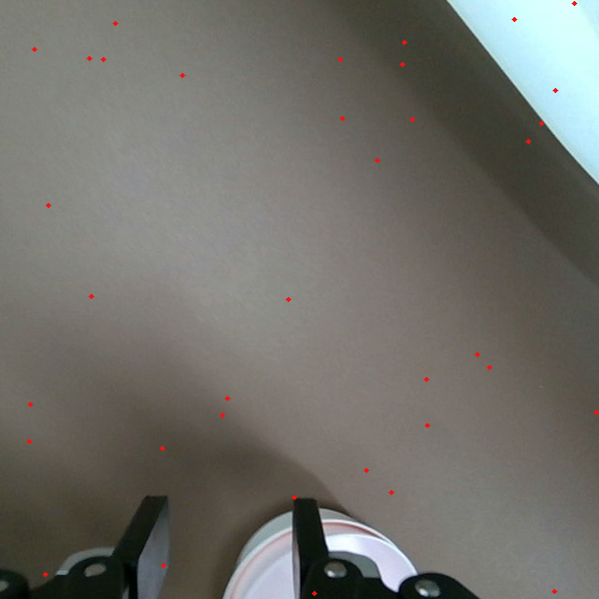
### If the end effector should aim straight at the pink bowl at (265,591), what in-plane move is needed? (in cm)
Right: 1.2 cm, then down: 10.7 cm.

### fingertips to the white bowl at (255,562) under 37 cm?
Yes.

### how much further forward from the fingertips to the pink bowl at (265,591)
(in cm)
Approx. 13.7 cm.

